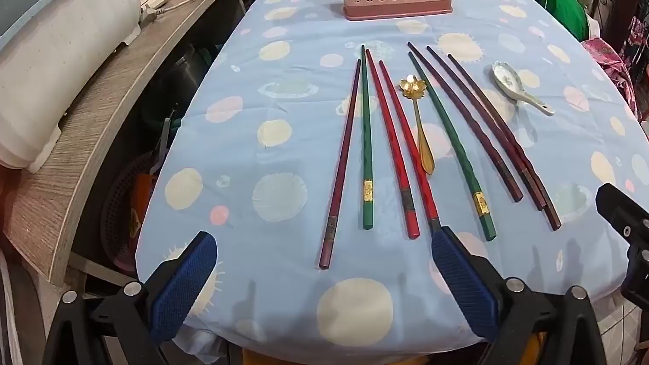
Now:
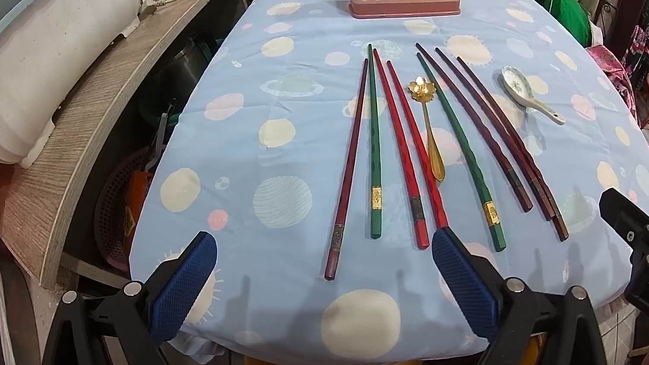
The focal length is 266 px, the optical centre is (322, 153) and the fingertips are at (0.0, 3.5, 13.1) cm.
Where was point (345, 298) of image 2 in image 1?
[340, 286]
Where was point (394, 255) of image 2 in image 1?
[386, 245]
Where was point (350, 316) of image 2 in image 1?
[344, 304]
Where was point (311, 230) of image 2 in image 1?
[307, 222]
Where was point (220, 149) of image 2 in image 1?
[221, 150]
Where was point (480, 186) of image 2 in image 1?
[470, 178]
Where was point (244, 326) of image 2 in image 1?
[244, 316]
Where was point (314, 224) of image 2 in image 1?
[310, 217]
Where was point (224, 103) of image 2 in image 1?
[224, 106]
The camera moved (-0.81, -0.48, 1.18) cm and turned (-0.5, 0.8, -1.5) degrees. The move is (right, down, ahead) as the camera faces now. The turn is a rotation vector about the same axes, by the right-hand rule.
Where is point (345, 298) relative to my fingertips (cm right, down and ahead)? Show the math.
Same point in image 1: (340, 286)
Lens distortion: too large to triangulate
Depth by eye ≈ 15.9 cm
Right of the camera ≈ 1.6 cm
Down from the camera ≈ 9.7 cm
From the fingertips = (right, down, depth) − fingertips = (1.6, 9.7, 15.9) − (0.0, 3.5, 13.1) = (1.6, 6.2, 2.8) cm
Would the fingertips close on that exact spot? no
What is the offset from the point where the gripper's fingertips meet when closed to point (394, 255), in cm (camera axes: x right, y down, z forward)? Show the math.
Same point in image 1: (386, 245)
Lens distortion: too large to triangulate
Depth by eye ≈ 17.1 cm
Right of the camera ≈ 5.1 cm
Down from the camera ≈ 7.2 cm
From the fingertips = (right, down, depth) − fingertips = (5.1, 7.2, 17.1) − (0.0, 3.5, 13.1) = (5.1, 3.7, 4.0) cm
Would the fingertips close on that exact spot? no
